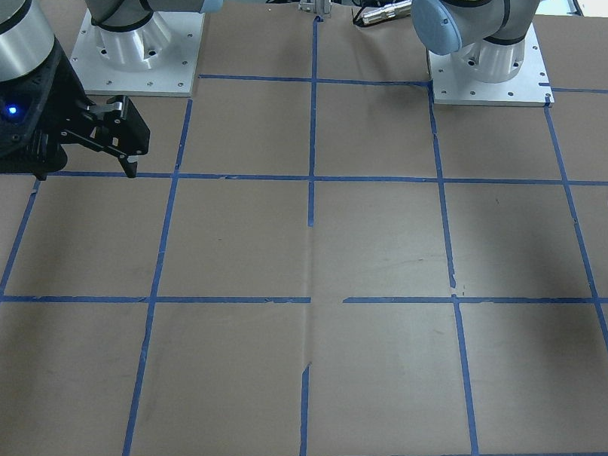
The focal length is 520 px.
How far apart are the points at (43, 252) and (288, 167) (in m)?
0.436
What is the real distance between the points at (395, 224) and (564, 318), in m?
0.319
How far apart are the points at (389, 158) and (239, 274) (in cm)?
35.6
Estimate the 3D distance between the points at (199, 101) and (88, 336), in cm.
49.2
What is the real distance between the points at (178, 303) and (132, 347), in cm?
9.3
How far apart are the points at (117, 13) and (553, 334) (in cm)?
94.5
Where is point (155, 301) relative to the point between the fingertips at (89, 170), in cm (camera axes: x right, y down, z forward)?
-3.3, 18.1, 27.8
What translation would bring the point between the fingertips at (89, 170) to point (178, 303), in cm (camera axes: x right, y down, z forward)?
0.2, 18.5, 28.0
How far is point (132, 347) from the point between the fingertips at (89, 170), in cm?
34.9
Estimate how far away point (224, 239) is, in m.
0.902
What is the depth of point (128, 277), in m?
0.860
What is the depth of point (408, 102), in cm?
107.7
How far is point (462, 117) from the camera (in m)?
1.059
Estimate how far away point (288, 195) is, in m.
0.949
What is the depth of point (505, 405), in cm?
78.7
